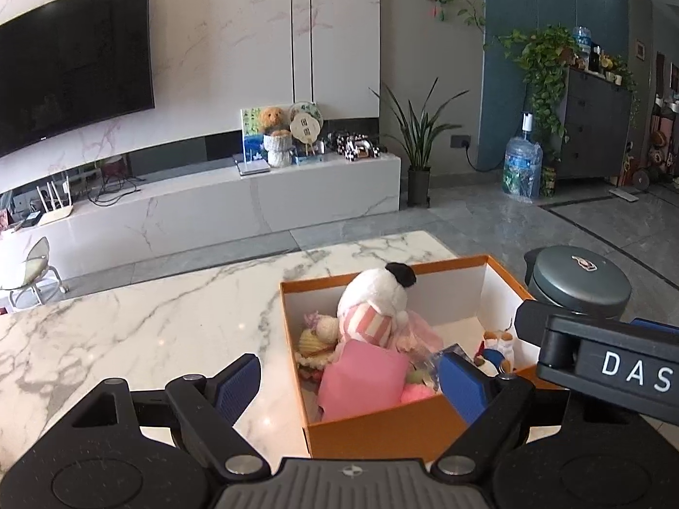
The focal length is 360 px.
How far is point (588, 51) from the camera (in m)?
1.994
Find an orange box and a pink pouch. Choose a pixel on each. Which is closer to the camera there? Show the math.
Orange box: pixel (469, 296), depth ≈ 51.1 cm
Pink pouch: pixel (367, 379), depth ≈ 32.5 cm
Compare the depths: 32.5 < 51.1
Answer: pink pouch
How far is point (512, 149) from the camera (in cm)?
207.0
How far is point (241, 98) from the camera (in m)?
1.564
